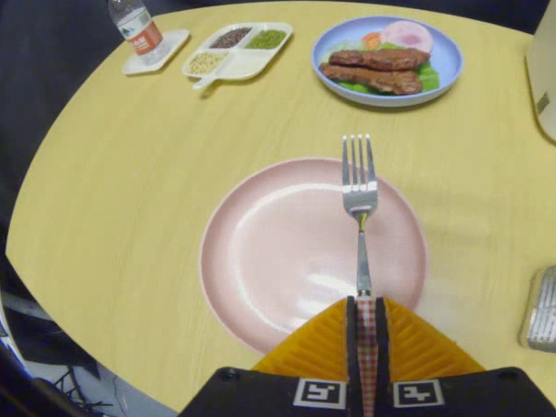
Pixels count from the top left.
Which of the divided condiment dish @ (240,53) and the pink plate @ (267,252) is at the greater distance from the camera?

The divided condiment dish

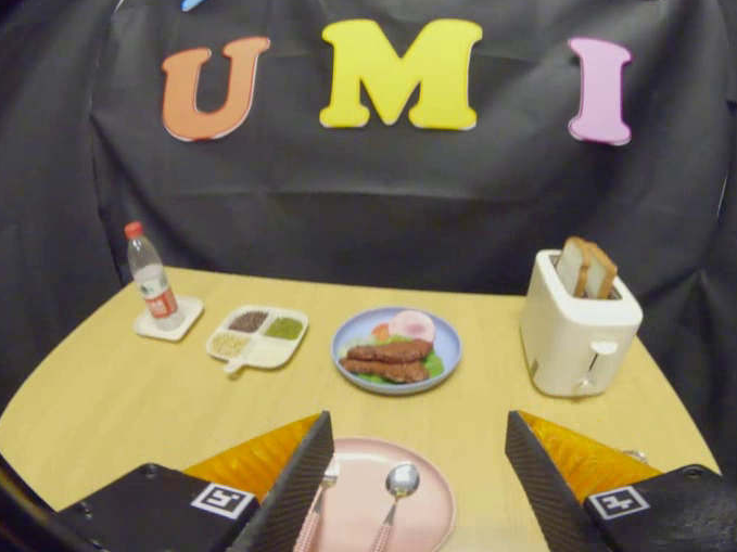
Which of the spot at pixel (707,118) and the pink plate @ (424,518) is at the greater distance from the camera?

The spot at pixel (707,118)

